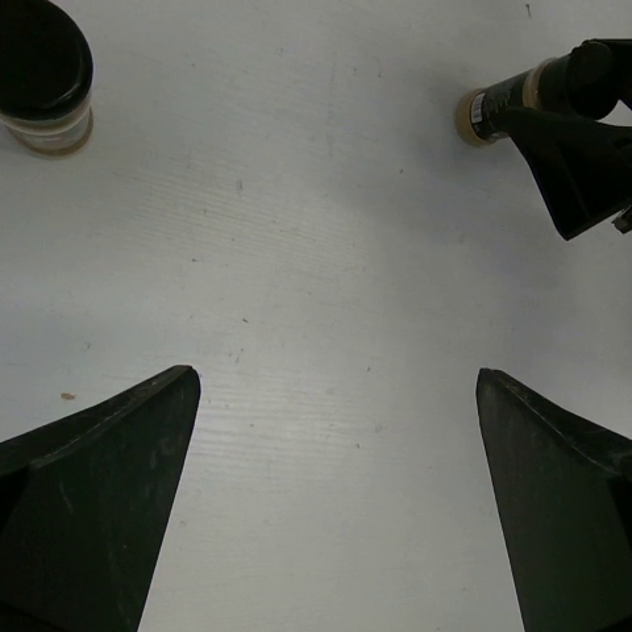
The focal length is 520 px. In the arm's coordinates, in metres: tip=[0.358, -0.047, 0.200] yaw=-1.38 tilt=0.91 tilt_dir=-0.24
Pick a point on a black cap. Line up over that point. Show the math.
Black cap: at (19, 53)
Going straight down, the gripper lands at: (204, 325)
Error right in the image: about -0.079 m
Error up in the image: about 0.101 m
Image right, in the arm's axes = (cos(yaw), sin(yaw)) = (cos(-1.38), sin(-1.38)) = (0.190, -0.982)
Image up, in the arm's axes = (-sin(yaw), cos(yaw)) = (0.982, 0.190)
Move = error right * image right + error up * image up = -0.079 * (0.190, -0.982) + 0.101 * (0.982, 0.190) = (0.084, 0.097) m
New position = tip + move = (0.358, -0.047) + (0.084, 0.097) = (0.442, 0.050) m
Distance to move = sqrt(0.084^2 + 0.097^2) = 0.128 m
Lined up before the move (within 0.02 m)? 0.128 >= 0.02, so no
